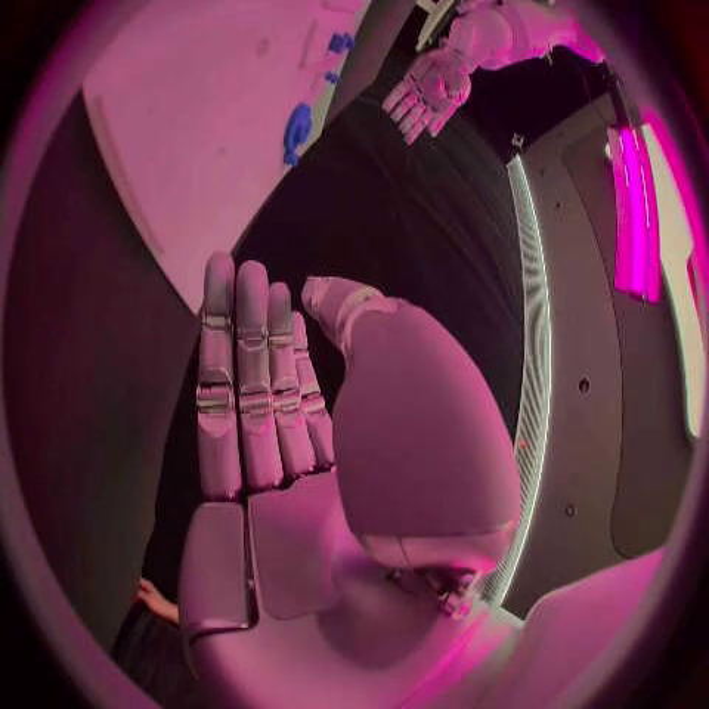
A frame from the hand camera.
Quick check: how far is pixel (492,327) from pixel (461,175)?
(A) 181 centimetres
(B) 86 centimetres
B
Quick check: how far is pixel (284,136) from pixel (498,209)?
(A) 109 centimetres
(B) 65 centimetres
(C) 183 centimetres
C
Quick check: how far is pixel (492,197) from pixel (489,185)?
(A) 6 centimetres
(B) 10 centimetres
B
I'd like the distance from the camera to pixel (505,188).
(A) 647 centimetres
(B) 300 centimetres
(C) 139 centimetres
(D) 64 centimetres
C
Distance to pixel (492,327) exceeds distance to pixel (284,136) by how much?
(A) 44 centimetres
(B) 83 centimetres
B
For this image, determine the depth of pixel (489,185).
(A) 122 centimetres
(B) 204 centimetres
A
